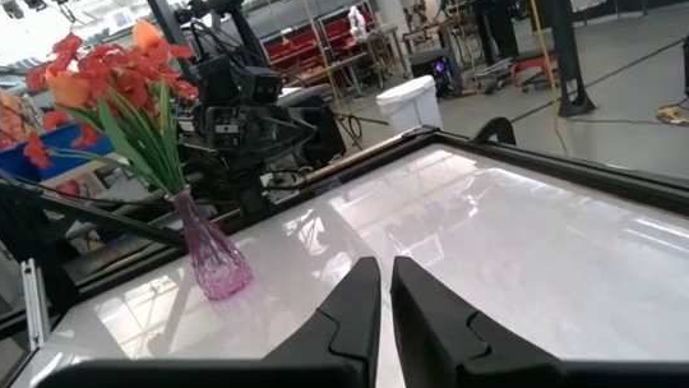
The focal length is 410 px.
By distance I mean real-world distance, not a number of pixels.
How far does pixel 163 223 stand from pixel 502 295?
0.600 meters

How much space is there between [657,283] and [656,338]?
2.12 inches

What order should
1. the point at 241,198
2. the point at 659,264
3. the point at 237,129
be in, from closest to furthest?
the point at 659,264 → the point at 237,129 → the point at 241,198

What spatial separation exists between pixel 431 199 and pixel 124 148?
1.262 ft

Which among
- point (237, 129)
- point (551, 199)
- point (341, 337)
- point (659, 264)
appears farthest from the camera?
point (237, 129)

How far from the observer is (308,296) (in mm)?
460

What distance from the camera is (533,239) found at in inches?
15.23

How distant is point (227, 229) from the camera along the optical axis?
0.763 m

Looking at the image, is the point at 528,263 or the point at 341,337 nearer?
the point at 341,337

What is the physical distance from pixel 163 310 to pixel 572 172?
0.556 m

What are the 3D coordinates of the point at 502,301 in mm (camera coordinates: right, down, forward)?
(127, 87, 328)

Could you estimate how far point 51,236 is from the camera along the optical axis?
72.4cm

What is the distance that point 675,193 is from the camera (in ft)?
1.168

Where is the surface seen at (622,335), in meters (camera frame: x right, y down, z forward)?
(0.178, 0.091, 0.259)

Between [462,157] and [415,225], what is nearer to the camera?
[415,225]

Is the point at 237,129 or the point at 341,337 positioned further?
the point at 237,129

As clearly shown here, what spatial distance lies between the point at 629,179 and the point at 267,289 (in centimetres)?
41.8

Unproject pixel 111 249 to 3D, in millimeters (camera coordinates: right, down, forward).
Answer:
(-495, 118, 869)

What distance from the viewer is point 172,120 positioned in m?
0.496

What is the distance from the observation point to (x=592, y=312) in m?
0.285

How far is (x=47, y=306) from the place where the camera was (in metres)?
0.697

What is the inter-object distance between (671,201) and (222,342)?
1.494 ft

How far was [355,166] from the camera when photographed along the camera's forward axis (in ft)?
2.661
